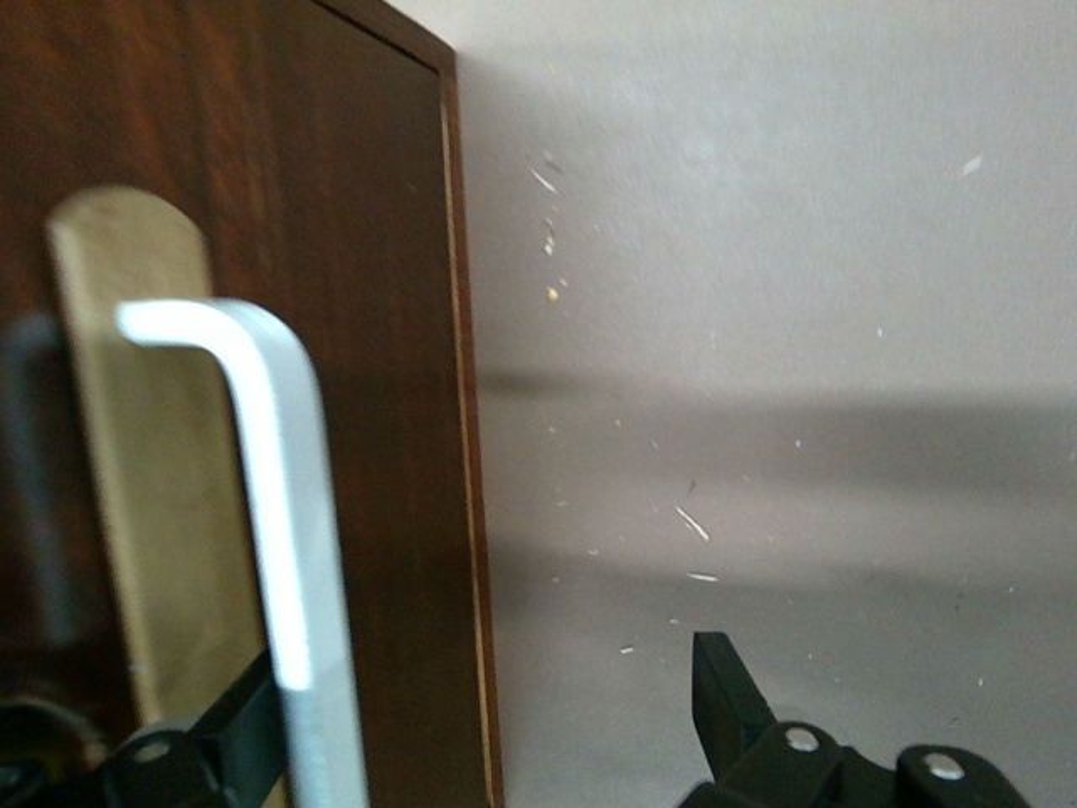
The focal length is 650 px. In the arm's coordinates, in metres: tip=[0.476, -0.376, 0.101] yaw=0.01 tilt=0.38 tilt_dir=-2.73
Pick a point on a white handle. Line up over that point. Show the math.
White handle: pixel (303, 554)
Going straight down, the gripper lands at: (611, 503)
Offset right in the picture ≈ -0.019 m
Offset up in the picture ≈ 0.046 m (measured parallel to the ground, though from here the point appears below the landing spot)
Picture right, in the arm's axes = (cos(yaw), sin(yaw)) = (cos(0.01), sin(0.01)) = (1.000, 0.010)
Picture up, in the arm's axes = (-sin(yaw), cos(yaw)) = (-0.010, 1.000)
Move = offset right · picture right + offset up · picture up = -0.019 · (1.000, 0.010) + 0.046 · (-0.010, 1.000) = (-0.019, 0.046) m
Goal = tip + move = (0.476, -0.376) + (-0.019, 0.046) = (0.457, -0.330) m
Length of the move = √((-0.019)² + 0.046²) = 0.050 m
Lined up already (within 0.02 m)? 0.050 ≥ 0.02, so no
